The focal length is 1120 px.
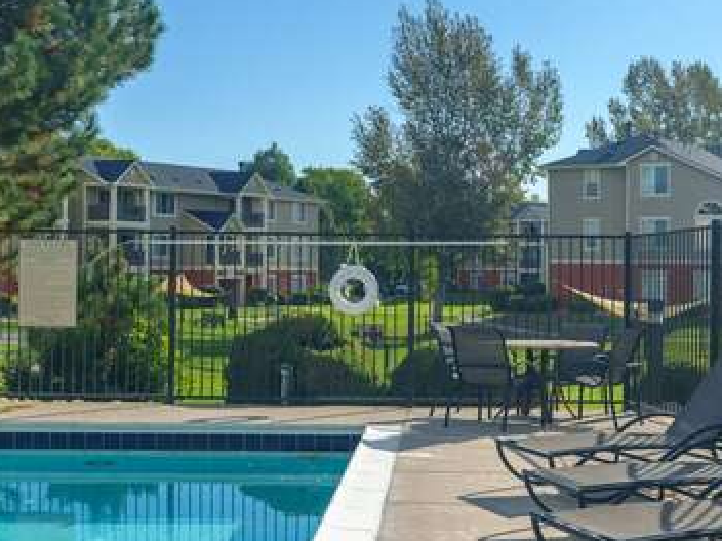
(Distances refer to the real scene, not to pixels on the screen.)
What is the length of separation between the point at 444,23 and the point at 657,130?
33.1 metres

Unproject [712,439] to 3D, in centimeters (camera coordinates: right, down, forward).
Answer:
(202, 97, 634)

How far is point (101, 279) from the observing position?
13.1 m

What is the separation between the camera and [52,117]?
13927 millimetres

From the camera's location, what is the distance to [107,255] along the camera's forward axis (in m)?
13.4

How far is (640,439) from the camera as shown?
6513 millimetres

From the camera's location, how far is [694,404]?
683cm

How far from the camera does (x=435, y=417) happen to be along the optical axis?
1071 centimetres

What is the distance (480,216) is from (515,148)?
295cm

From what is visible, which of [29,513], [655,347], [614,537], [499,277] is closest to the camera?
[614,537]

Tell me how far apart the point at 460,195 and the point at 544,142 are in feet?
13.2

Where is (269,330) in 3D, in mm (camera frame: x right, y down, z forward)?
(-1065, 709, 13267)

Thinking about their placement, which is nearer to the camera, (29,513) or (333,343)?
(29,513)

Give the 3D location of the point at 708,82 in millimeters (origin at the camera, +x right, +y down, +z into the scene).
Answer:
(21384, -11545, 67775)

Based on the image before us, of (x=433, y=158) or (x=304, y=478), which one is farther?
(x=433, y=158)

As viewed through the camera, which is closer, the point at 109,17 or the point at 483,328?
the point at 483,328

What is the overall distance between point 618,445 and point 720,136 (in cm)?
6586

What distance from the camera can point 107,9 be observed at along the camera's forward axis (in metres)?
13.8

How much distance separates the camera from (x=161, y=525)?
8.42 m

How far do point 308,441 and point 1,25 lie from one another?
6383 millimetres

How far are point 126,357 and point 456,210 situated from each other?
81.7 ft

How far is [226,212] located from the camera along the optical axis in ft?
216

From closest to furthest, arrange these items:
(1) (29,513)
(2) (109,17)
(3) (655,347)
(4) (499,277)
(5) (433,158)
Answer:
(1) (29,513) < (3) (655,347) < (2) (109,17) < (5) (433,158) < (4) (499,277)
